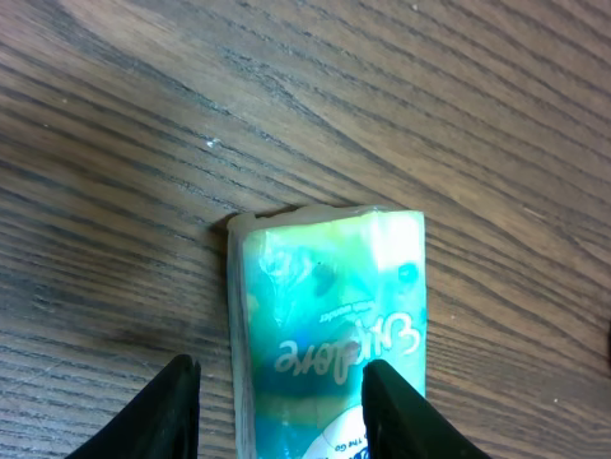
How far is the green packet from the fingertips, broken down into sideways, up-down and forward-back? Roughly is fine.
Right: 0.01 metres / up: 0.02 metres / forward: 0.01 metres.
